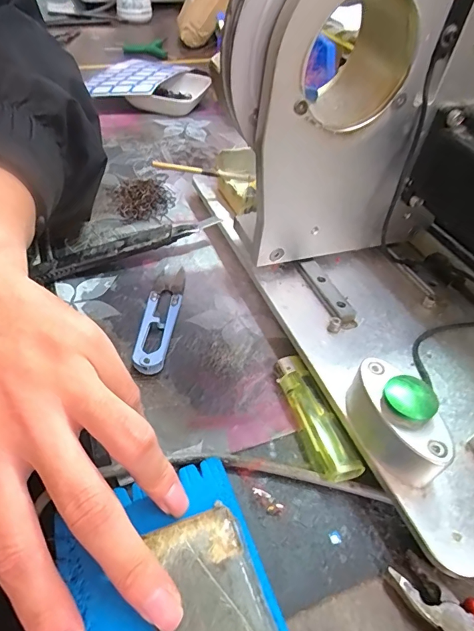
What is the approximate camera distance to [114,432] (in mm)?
151

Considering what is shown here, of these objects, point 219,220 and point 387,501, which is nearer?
point 387,501

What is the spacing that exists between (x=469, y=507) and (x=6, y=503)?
7.63 inches

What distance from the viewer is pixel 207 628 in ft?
0.492

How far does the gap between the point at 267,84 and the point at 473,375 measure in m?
0.192

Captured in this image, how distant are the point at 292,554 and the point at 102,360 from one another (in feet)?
0.403

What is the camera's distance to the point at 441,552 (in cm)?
17.3

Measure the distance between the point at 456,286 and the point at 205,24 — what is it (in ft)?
2.125

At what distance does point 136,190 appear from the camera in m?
0.384

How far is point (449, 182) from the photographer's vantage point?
0.828 feet

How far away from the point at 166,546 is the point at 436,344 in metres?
0.192

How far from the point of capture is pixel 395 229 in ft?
1.028

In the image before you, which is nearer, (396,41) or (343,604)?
(343,604)

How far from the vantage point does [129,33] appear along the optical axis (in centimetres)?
80.8

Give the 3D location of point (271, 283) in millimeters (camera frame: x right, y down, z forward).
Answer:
(23, -22, 286)

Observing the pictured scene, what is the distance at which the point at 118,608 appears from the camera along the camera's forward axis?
0.156 meters

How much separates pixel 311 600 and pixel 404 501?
0.060 meters

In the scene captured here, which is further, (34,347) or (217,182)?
(217,182)

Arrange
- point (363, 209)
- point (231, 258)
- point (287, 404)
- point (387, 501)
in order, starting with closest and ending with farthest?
point (387, 501) < point (287, 404) < point (363, 209) < point (231, 258)

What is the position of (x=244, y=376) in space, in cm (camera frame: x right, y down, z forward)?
(0.4, 3.8, 25.4)

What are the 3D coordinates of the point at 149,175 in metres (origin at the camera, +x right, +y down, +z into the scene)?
(-0.089, -0.141, 0.423)

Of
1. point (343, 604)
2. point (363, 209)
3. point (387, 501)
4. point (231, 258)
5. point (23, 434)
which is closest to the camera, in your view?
point (23, 434)

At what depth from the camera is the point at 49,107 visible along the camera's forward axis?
0.838 ft
